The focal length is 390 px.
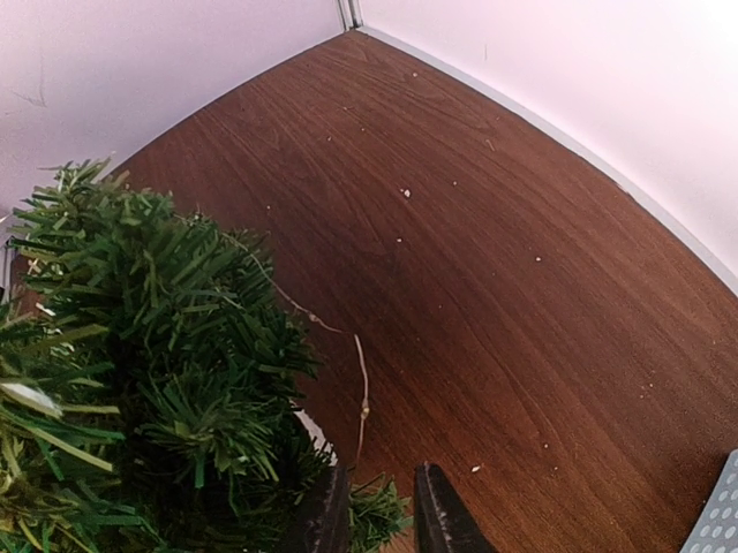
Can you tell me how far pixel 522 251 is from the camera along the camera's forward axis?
32.1cm

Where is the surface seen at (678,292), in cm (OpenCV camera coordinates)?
(27.1, 1.6, 27.5)

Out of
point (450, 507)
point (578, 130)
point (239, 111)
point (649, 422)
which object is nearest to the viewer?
point (450, 507)

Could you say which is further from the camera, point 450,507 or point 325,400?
point 325,400

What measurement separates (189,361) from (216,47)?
1.967 feet

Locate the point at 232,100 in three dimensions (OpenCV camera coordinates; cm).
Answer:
(-21.1, -25.7, 51.6)

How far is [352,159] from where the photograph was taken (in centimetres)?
40.5

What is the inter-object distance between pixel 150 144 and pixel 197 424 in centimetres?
56.5

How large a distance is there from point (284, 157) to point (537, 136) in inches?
11.24

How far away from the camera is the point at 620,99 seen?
0.307 m

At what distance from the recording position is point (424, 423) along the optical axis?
10.44 inches

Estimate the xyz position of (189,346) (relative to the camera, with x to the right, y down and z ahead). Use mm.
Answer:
(-52, 20, 101)

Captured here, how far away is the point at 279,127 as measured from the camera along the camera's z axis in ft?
1.503

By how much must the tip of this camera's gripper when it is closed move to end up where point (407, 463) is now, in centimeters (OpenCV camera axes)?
(2.2, 7.9, 16.0)

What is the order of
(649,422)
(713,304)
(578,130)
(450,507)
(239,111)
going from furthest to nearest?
(239,111) > (578,130) > (713,304) > (649,422) > (450,507)

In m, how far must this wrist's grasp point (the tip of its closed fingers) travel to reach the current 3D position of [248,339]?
0.059

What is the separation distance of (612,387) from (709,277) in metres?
0.161

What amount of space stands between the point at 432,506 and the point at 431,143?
0.382 meters

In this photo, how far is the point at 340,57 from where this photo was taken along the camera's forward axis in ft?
1.725

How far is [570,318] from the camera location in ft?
0.933

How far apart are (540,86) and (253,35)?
0.449 m

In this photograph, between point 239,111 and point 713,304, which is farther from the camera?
point 239,111

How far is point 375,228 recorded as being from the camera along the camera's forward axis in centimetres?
35.6

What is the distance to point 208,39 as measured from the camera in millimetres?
498

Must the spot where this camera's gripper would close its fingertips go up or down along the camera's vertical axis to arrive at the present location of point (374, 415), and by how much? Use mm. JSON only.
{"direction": "down", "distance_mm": 49}

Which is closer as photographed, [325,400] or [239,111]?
[325,400]

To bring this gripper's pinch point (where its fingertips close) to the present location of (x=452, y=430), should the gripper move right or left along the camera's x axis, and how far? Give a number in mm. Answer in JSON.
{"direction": "right", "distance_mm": 54}
